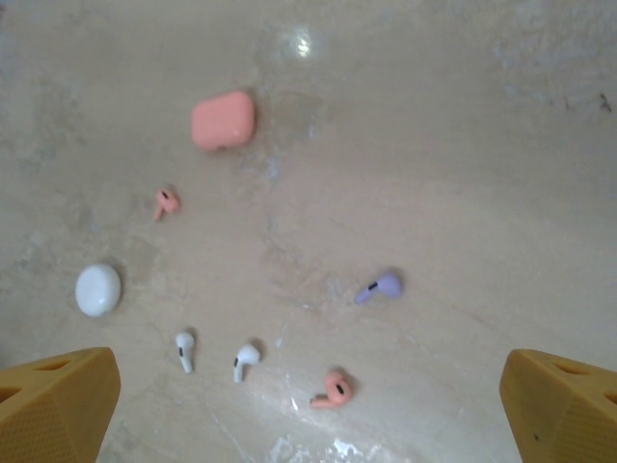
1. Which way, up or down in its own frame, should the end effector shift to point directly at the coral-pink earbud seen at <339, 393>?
down
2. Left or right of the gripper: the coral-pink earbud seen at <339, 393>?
right
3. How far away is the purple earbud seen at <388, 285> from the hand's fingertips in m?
about 0.155 metres
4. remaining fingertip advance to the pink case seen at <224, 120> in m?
about 0.246 metres
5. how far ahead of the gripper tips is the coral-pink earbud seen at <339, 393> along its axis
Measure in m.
about 0.105 metres
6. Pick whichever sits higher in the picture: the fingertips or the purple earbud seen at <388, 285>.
the purple earbud seen at <388, 285>
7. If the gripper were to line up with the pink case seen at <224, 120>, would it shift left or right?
left
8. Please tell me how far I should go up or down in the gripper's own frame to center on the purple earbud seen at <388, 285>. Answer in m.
0.067 metres down
